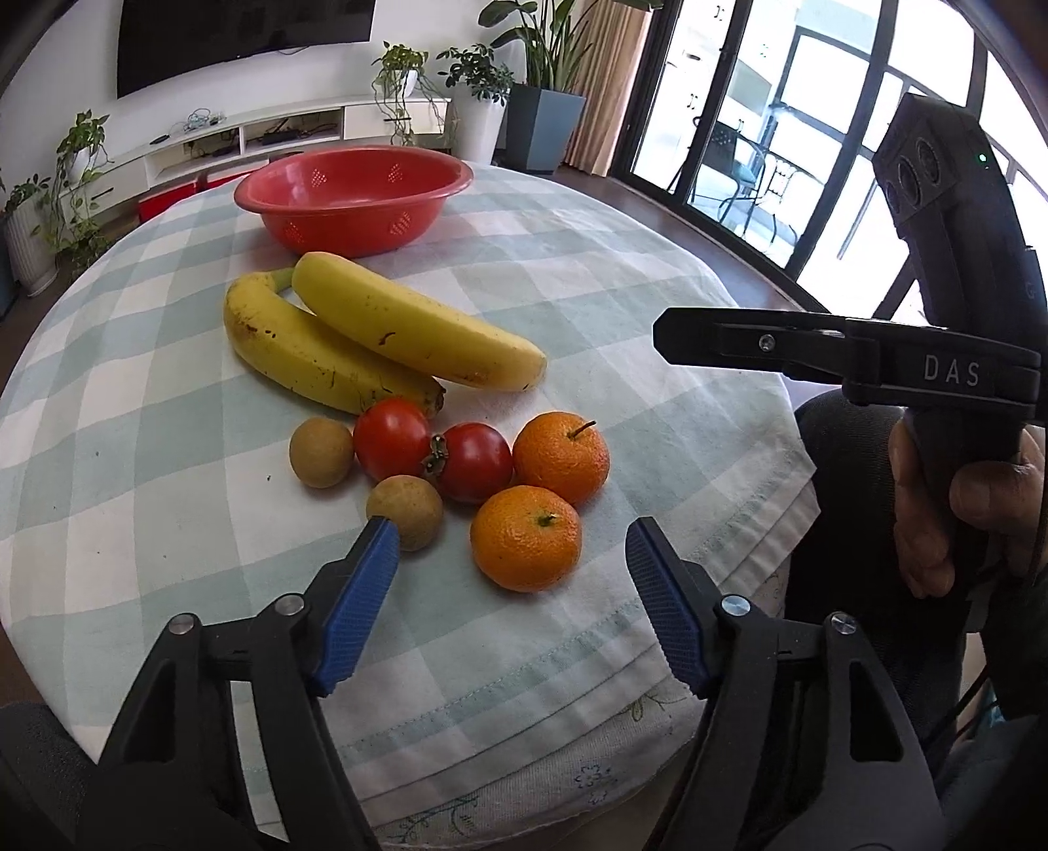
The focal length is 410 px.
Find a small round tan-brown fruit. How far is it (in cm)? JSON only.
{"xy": [405, 501], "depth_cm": 13.1}
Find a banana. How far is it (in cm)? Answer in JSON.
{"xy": [387, 317], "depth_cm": 14.8}
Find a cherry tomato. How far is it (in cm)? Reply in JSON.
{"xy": [391, 435], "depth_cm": 14.6}
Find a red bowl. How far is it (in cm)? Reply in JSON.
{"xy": [321, 211], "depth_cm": 20.6}
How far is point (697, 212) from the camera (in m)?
2.079
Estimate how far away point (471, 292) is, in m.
0.262
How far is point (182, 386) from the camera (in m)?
0.169
